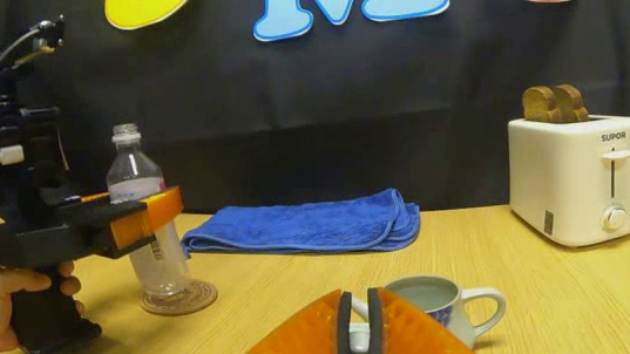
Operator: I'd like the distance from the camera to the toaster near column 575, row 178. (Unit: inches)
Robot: 13.3
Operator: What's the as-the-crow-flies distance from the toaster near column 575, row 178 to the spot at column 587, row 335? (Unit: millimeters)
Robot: 204
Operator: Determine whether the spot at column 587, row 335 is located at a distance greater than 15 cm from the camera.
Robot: yes
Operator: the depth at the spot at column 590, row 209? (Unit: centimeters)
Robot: 33.3
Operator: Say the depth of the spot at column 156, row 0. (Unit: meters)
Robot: 0.653
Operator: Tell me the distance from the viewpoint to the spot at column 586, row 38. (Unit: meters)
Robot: 0.504
